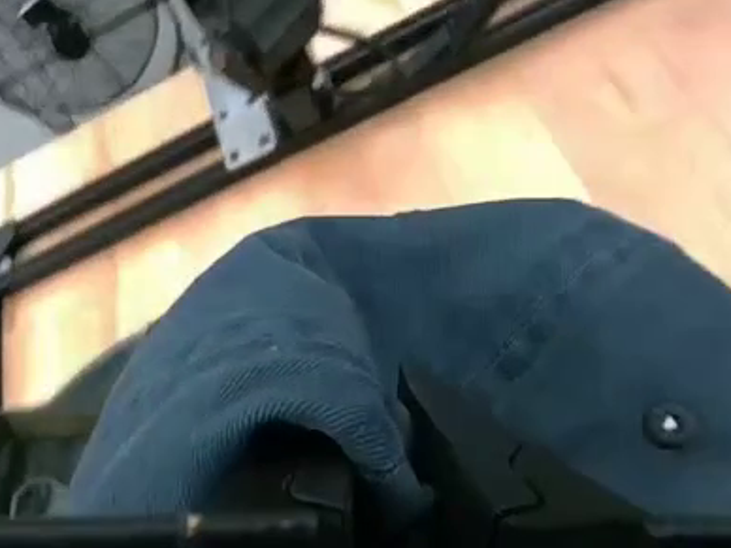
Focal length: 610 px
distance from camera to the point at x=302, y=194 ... 53 cm
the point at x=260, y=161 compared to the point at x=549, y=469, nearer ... the point at x=549, y=469
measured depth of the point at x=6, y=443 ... 47 cm
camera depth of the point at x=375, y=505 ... 7 cm
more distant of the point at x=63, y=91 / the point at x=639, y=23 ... the point at x=63, y=91
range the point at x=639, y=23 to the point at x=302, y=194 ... 30 cm
